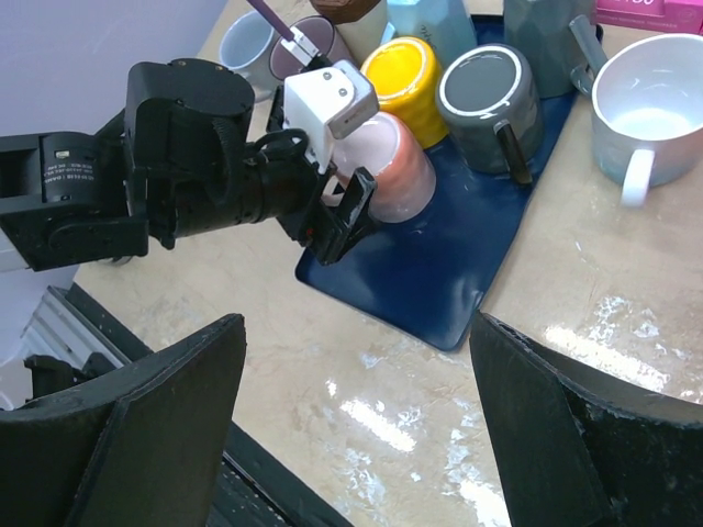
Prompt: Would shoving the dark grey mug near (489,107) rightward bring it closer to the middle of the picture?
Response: no

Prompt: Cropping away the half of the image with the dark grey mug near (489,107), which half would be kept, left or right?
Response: left

